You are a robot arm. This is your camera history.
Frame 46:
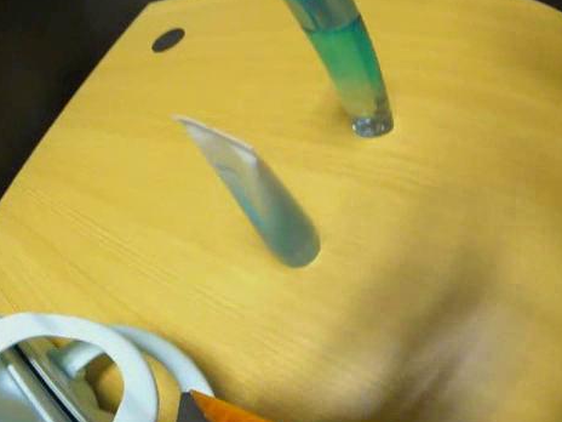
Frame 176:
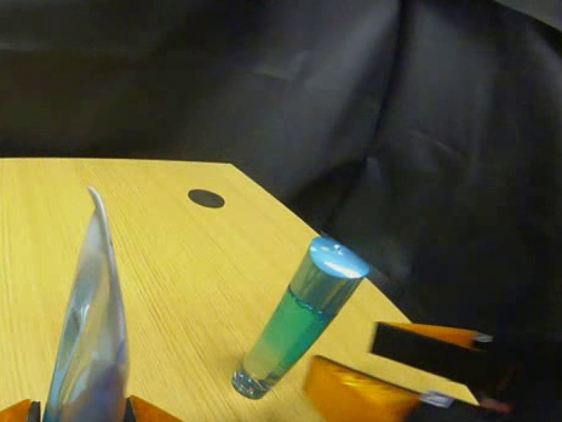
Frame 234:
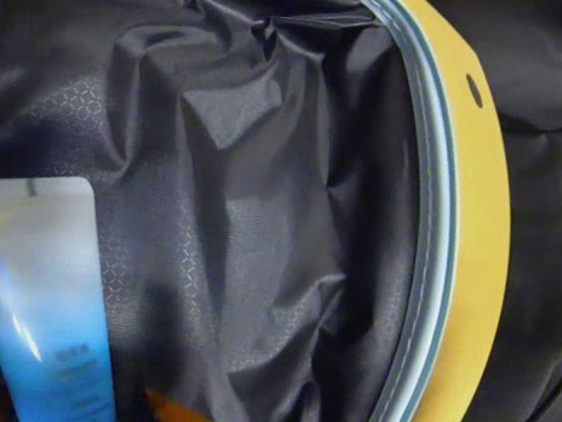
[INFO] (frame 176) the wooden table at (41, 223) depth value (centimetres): 34.5
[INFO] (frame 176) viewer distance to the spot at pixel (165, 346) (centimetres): 27.2
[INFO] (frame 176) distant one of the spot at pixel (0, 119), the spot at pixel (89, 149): spot at pixel (89, 149)
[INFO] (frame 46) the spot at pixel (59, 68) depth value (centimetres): 46.5
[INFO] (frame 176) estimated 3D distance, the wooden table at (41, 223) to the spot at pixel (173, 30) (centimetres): 37.8
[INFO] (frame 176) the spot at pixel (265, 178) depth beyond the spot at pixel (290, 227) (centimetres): 19.8
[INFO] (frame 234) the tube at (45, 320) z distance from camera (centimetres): 8.1
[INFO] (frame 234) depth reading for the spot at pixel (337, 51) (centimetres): 21.7
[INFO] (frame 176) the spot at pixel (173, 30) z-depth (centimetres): 51.3
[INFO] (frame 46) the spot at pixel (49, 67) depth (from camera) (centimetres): 44.9
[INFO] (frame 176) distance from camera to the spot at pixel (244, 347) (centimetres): 30.8
